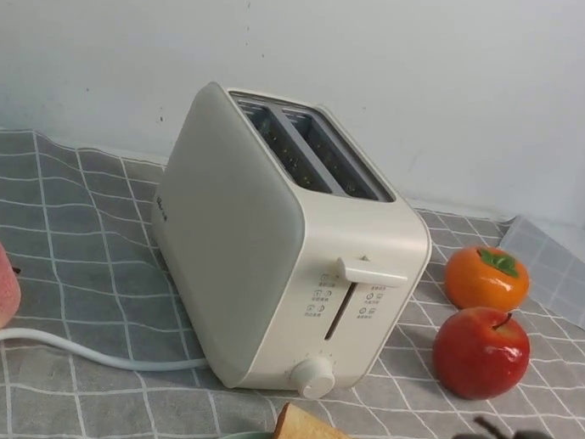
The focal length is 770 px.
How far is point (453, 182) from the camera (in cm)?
95.6
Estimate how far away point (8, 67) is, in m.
0.723
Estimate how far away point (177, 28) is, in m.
0.735
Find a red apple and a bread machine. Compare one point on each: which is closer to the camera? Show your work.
Red apple: at (480, 351), depth ~ 61.6 cm
Bread machine: at (263, 250), depth ~ 50.1 cm
Depths: 50.1 < 61.6
Closer to the camera: bread machine
